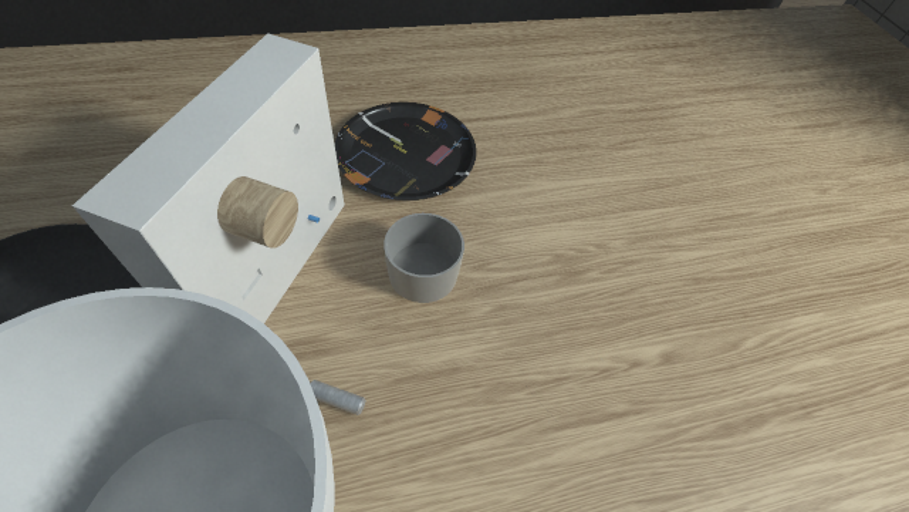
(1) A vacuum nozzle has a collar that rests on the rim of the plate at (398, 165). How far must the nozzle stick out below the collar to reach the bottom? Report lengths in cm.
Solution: 0.8
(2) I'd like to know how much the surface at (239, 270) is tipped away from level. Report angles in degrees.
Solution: 90
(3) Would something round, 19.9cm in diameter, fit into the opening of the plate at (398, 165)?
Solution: nope
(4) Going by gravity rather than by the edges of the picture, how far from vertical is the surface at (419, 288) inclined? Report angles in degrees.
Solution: 3
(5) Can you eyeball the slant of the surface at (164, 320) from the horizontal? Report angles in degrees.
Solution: 86
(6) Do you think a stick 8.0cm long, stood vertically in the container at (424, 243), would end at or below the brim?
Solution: nope
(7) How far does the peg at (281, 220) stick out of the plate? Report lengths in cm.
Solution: 3.1
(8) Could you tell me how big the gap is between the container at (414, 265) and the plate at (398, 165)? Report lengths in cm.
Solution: 4.5
